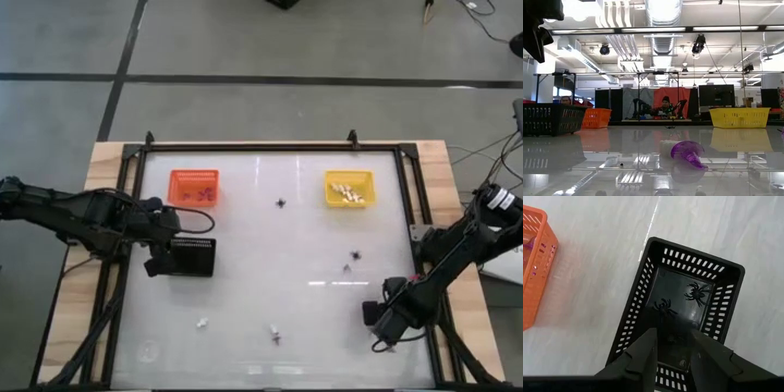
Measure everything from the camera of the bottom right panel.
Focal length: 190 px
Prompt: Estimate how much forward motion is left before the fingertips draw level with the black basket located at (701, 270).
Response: roughly 14.1 centimetres

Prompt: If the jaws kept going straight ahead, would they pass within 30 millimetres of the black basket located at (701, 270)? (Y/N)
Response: N

